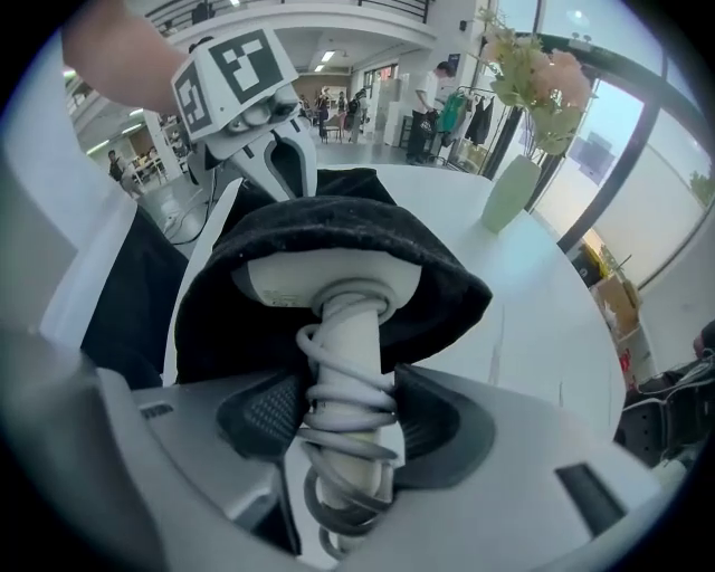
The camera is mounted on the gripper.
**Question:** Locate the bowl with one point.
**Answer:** This photo doesn't show any bowl.

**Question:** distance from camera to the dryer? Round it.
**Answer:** Approximately 9 centimeters.

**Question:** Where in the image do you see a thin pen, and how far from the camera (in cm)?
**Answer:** There isn't a thin pen in this view.

